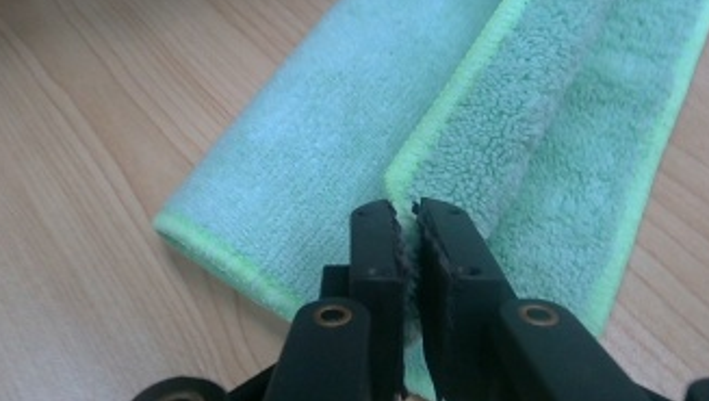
**distance from camera to point (263, 141)? Use cm. Just the number.**
16

**Point (72, 96) — depth? Use cm. Just the number.**
18

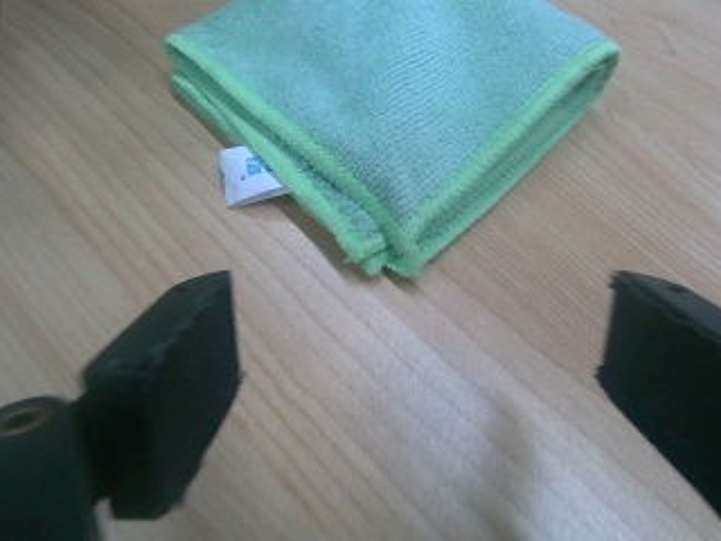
**distance from camera to point (16, 68)? Use cm. Just the number.**
20

**Point (332, 93) — depth? Use cm. Just the number.**
16

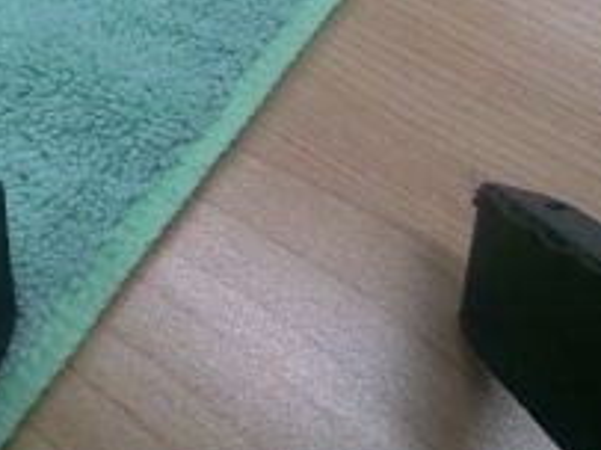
**distance from camera to point (324, 380)? Use cm. Just the number.**
10

**Point (90, 16) — depth? Use cm. Just the number.**
12

